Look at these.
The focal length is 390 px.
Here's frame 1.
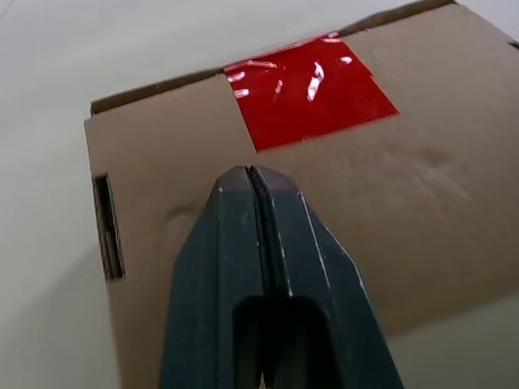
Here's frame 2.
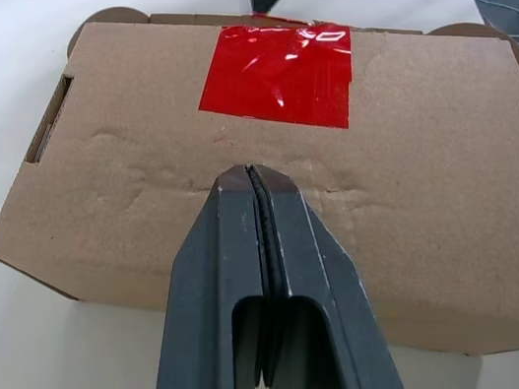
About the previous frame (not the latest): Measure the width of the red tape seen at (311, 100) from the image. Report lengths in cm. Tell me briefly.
Around 4.4cm, I'd say.
